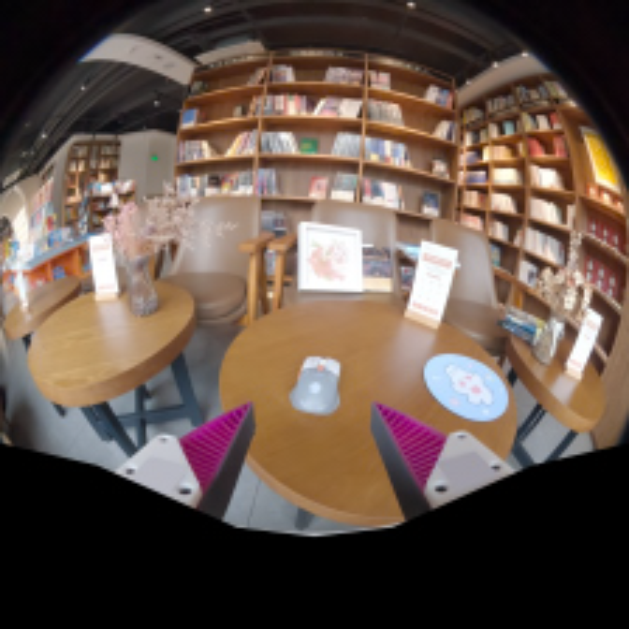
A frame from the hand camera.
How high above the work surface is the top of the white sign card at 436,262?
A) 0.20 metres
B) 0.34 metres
A) 0.20 metres
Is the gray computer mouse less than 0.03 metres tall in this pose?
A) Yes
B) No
B) No
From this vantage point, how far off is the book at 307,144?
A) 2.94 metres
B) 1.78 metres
B) 1.78 metres
